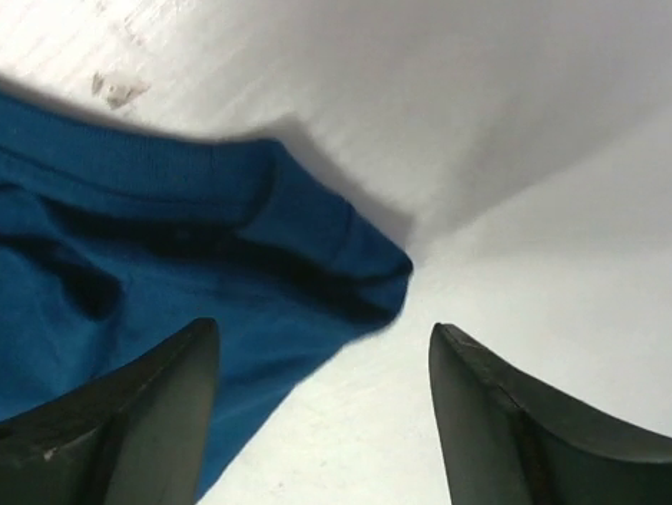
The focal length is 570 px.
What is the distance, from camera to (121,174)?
148 millimetres

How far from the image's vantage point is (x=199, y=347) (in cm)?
13.0

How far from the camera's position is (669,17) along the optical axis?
12.6cm

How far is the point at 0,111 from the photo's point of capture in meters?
0.135

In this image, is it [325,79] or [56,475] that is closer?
[56,475]

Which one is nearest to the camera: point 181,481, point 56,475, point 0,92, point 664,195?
point 56,475

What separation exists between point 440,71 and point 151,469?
0.106 m

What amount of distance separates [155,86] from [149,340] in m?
0.081

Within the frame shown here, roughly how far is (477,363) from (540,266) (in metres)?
0.076

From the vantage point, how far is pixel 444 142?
0.147 m

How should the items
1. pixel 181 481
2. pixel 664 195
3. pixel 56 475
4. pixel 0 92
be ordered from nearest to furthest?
pixel 56 475 → pixel 181 481 → pixel 0 92 → pixel 664 195

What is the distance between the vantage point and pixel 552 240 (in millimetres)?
168

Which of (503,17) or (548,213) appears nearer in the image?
(503,17)

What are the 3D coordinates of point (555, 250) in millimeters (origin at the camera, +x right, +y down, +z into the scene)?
(66, -1, 170)

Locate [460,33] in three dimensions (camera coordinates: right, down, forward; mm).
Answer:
(28, -50, 129)

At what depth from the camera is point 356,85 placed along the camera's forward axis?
13.6cm

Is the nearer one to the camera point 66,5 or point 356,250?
point 66,5

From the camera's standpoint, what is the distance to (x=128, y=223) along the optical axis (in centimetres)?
15.6

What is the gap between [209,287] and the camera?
164 millimetres

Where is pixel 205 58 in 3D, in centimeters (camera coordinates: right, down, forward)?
(-3.1, -4.5, 13.2)

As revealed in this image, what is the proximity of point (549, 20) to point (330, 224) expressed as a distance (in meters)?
0.073

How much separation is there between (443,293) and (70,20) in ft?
0.417
